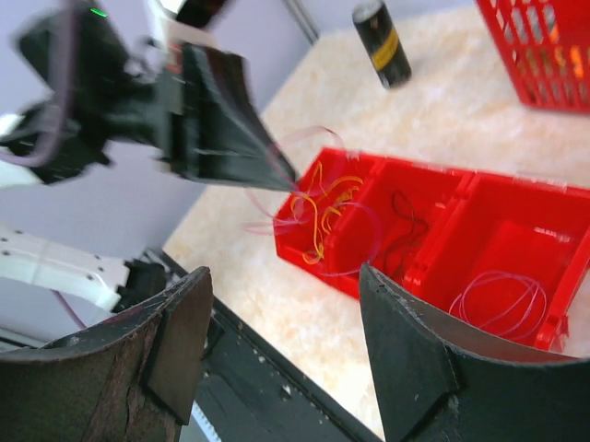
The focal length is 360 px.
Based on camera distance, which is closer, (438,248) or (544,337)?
(544,337)

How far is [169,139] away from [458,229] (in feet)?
0.944

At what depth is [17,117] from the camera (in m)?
0.343

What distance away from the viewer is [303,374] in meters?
0.461

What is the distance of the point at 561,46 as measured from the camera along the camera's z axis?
0.363 meters

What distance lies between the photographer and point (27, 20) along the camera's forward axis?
0.642 meters

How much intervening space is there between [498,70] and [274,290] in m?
0.482

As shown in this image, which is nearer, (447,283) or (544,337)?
(544,337)

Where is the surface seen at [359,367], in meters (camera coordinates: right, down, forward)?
(0.076, 0.170, 0.424)

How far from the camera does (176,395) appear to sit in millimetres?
101

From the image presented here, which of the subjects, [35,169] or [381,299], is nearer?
[381,299]

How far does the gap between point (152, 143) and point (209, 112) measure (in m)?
0.065

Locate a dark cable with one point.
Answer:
(411, 220)

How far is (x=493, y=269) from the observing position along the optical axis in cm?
39.2

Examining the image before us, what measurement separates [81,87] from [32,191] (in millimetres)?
550

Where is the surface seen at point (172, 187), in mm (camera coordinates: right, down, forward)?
(-299, -90, 884)

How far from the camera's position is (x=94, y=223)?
79.6cm

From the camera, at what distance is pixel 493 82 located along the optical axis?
0.538m
